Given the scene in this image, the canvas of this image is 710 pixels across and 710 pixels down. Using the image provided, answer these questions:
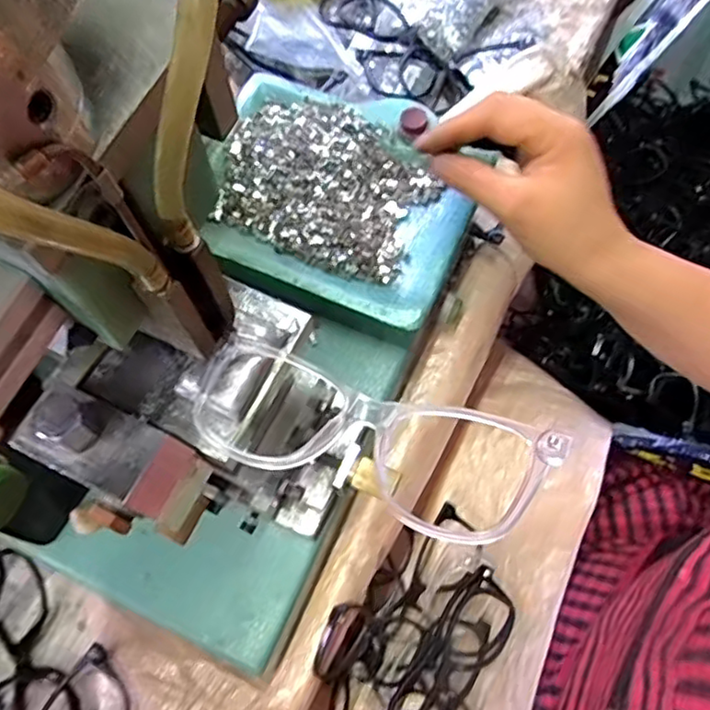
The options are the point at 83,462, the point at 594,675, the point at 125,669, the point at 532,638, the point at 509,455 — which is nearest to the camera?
the point at 83,462

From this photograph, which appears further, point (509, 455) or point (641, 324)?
point (509, 455)

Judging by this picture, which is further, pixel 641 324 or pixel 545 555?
pixel 545 555

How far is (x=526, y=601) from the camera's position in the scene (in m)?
0.457

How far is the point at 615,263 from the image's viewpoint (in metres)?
0.356

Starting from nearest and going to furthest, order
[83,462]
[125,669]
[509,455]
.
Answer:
1. [83,462]
2. [125,669]
3. [509,455]

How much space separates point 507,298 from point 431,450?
0.134 m

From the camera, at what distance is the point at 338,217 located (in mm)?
421

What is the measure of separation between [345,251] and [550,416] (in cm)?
22.8

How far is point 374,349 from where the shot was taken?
0.410 metres

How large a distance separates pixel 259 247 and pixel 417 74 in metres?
0.228

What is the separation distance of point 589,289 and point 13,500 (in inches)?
12.42

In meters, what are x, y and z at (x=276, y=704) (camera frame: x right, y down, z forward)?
(-0.046, 0.202, 0.371)

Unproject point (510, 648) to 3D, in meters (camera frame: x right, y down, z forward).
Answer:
(0.109, 0.205, 0.446)

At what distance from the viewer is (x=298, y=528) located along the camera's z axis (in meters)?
0.356

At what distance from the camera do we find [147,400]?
261 mm

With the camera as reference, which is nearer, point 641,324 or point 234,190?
point 641,324

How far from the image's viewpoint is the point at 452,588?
0.484 metres

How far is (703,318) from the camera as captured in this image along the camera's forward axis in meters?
0.376

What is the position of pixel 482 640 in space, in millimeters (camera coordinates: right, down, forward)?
(92, 207, 465)

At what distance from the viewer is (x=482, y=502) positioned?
518 millimetres

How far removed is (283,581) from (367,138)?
294mm

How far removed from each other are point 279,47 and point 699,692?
0.508 metres
